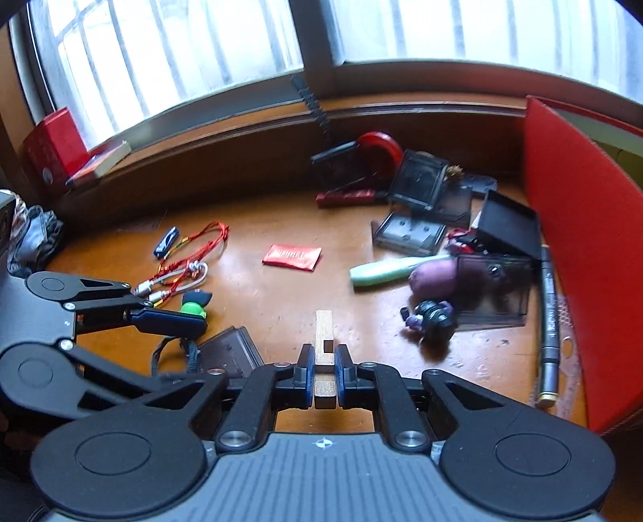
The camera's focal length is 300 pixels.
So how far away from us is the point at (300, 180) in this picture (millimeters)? 388 millimeters
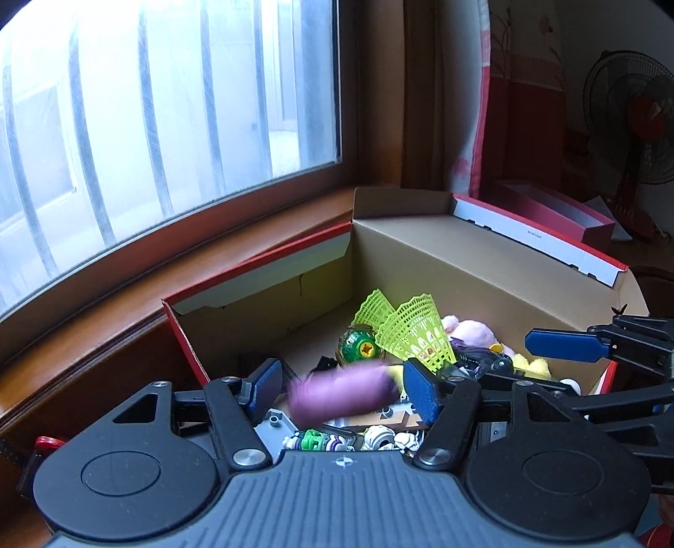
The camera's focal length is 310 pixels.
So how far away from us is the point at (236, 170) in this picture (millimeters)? 561 millimeters
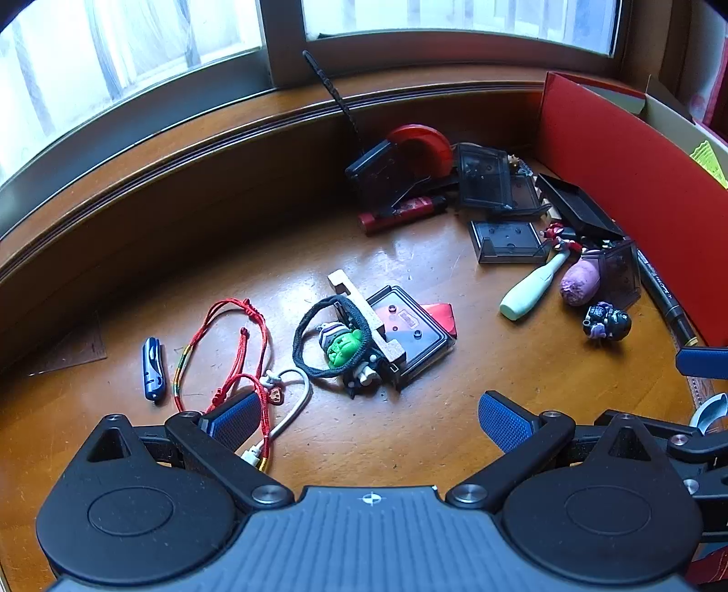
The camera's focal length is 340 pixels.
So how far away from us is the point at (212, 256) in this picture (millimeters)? 280 millimeters
